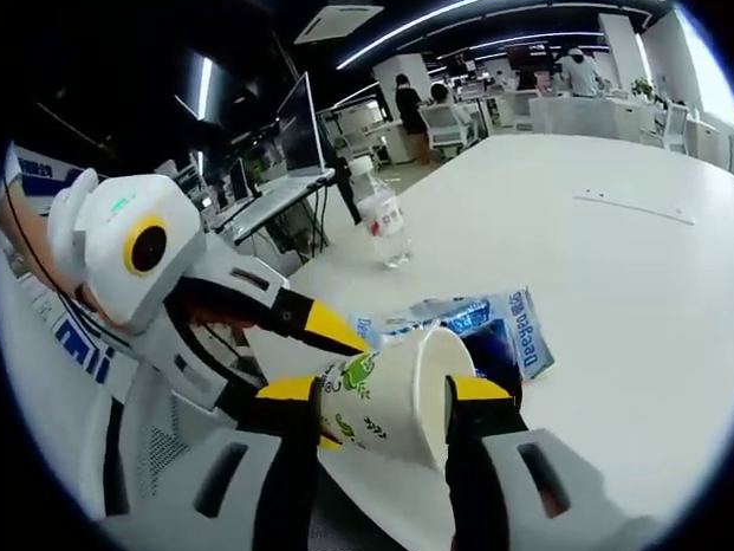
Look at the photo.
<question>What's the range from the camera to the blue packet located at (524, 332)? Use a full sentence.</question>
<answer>The distance between the lens and the blue packet located at (524, 332) is 195 mm.</answer>
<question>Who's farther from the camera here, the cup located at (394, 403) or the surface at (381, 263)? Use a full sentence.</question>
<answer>Depth comparison of the cup located at (394, 403) and the surface at (381, 263): the farther is the surface at (381, 263).</answer>
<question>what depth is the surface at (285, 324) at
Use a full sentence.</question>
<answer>The surface at (285, 324) sits 137 mm from the camera.</answer>
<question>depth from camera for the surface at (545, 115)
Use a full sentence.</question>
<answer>The camera is separated from the surface at (545, 115) by 714 mm.</answer>
